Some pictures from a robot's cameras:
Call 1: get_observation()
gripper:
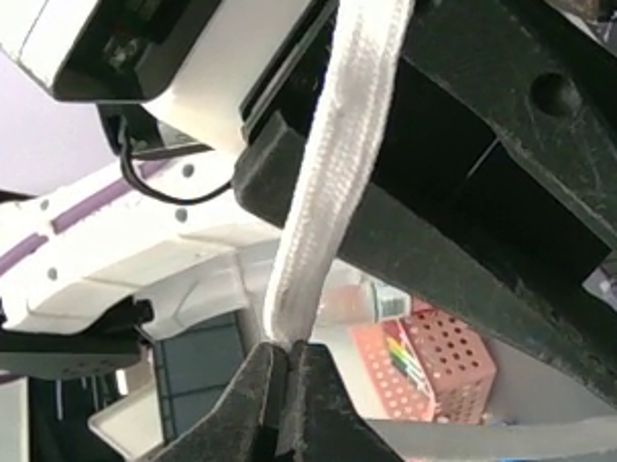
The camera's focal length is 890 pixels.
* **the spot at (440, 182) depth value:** 208 millimeters
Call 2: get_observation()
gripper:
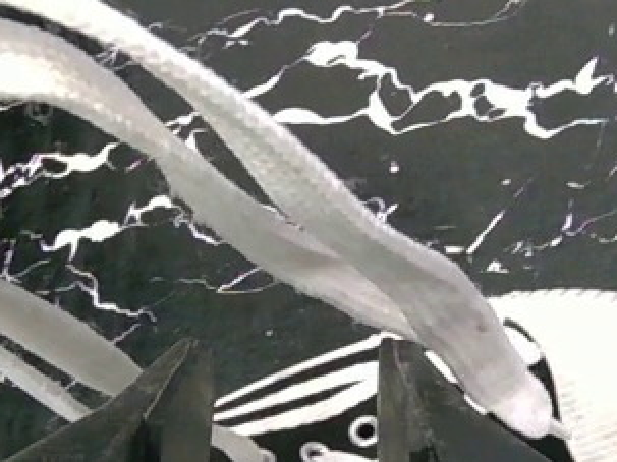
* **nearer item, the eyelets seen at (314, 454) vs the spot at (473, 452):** The spot at (473, 452)
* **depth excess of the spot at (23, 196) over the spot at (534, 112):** 75 millimeters
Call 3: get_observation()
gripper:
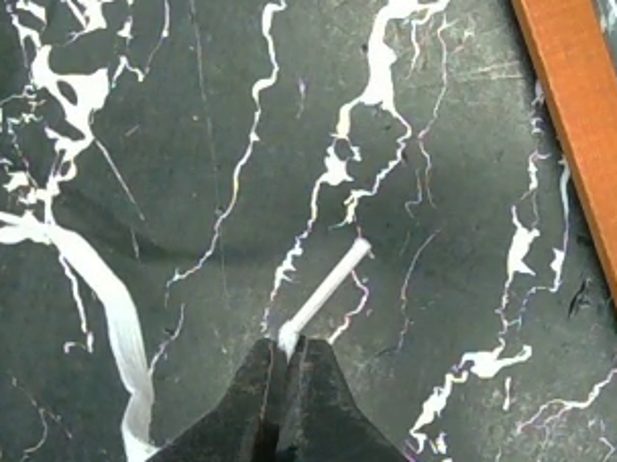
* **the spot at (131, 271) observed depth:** 304 millimeters
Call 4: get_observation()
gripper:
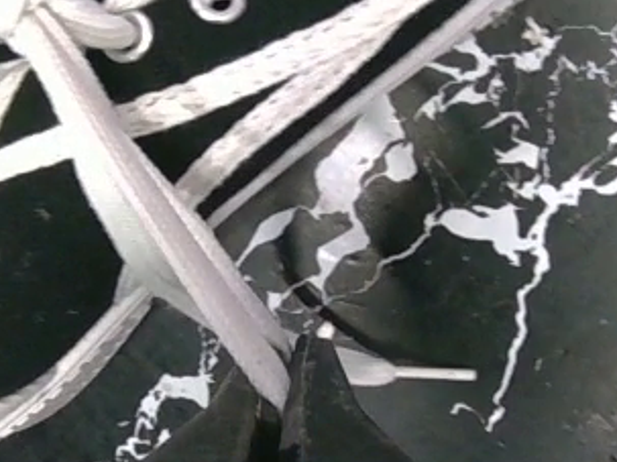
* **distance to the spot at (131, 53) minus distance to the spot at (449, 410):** -66 millimeters
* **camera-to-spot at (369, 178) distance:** 192 millimeters
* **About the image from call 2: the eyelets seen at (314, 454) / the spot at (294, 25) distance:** 187 millimeters
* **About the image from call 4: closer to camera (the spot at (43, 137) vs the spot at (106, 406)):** The spot at (43, 137)
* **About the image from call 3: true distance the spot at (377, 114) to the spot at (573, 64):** 64 millimeters
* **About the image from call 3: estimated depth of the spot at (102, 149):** 300 millimeters
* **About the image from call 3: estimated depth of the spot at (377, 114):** 286 millimeters
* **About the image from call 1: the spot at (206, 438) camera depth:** 97 millimeters
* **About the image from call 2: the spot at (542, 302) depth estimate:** 229 millimeters
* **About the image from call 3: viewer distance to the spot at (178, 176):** 298 millimeters
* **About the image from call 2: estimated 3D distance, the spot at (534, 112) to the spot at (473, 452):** 219 millimeters
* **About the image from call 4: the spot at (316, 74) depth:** 136 millimeters
